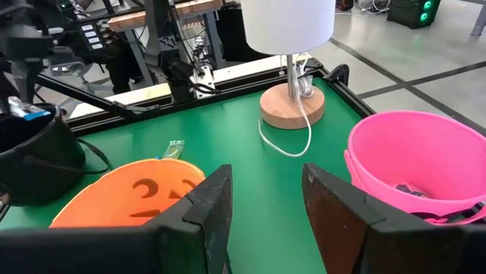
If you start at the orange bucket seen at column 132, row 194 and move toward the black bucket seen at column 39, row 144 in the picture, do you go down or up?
Up
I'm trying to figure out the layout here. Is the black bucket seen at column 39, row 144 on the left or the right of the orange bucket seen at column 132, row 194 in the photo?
Left
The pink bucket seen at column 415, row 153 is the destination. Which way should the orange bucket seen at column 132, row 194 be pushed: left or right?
Right
